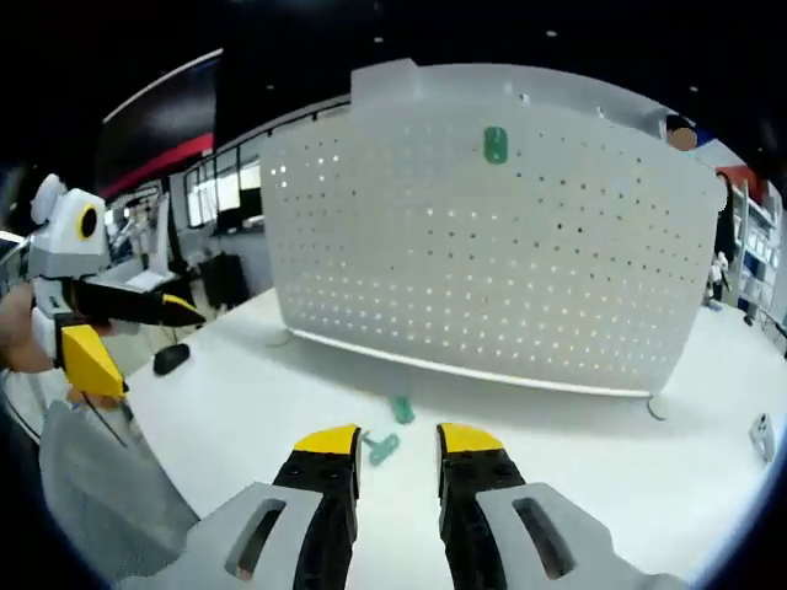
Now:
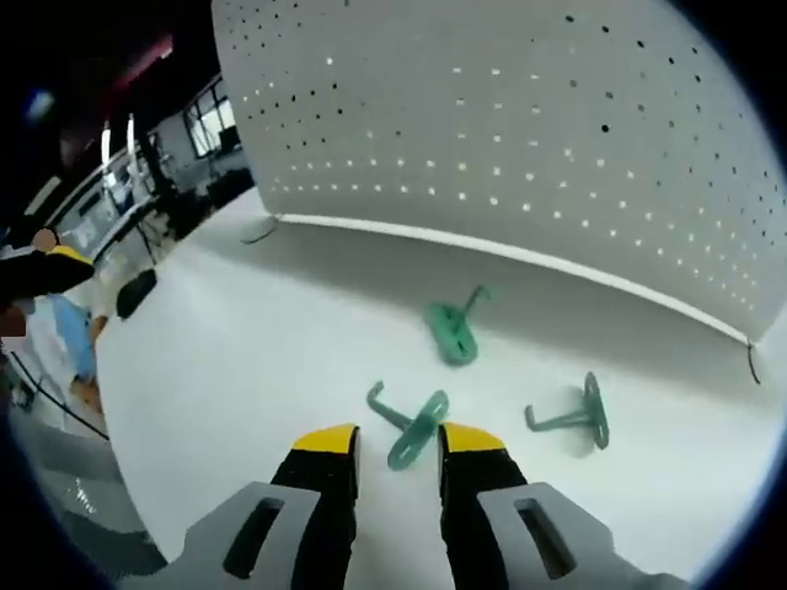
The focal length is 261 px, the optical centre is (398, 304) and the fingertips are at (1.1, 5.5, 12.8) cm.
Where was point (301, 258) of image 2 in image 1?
[309, 362]
